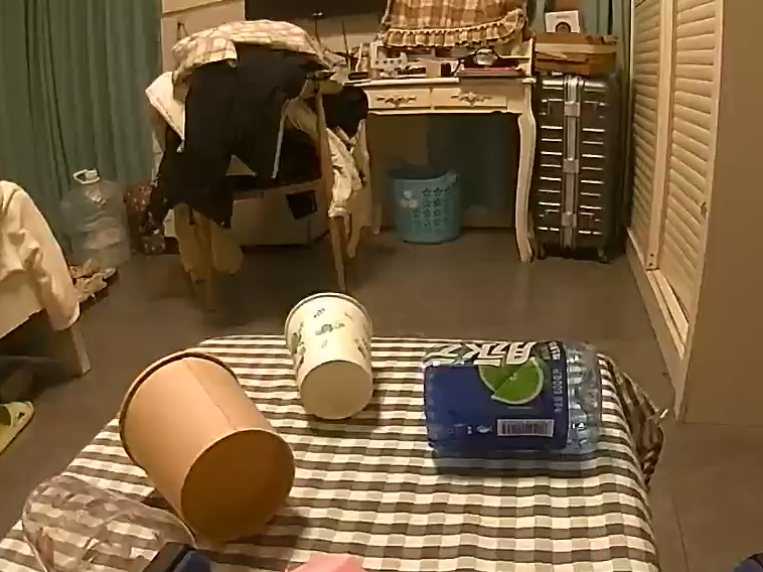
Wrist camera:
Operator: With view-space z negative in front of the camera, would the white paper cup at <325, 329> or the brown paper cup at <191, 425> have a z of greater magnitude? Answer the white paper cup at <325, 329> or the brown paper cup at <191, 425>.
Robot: The white paper cup
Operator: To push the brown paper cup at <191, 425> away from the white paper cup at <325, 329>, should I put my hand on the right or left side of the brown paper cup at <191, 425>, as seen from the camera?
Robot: Right
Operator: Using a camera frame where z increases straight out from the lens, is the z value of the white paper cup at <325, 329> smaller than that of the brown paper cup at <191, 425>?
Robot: No
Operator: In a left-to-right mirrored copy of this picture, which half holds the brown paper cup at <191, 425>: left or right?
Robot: Right
